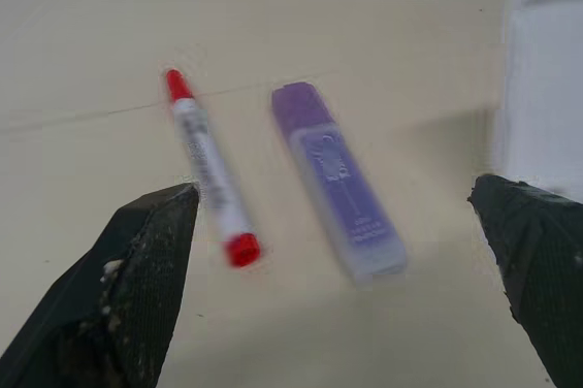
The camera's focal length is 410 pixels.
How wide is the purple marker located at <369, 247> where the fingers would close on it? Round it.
About 3 centimetres.
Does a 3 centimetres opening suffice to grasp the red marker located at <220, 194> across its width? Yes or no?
Yes.
